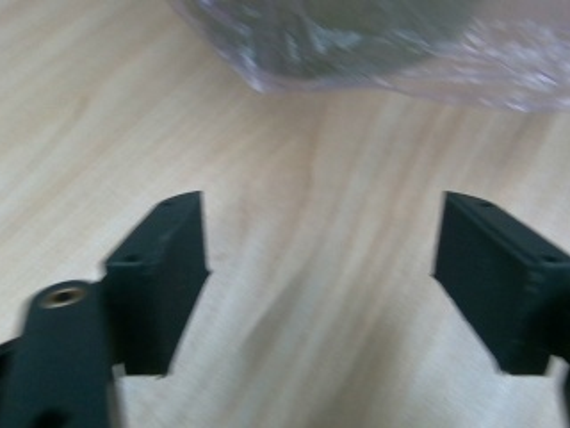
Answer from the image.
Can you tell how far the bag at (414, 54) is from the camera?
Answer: 17.9 cm
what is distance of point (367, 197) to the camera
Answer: 14.6 cm
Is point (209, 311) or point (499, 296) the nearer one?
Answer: Point (499, 296)
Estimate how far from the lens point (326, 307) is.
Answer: 12.8 cm
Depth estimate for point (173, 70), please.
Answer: 18.8 cm
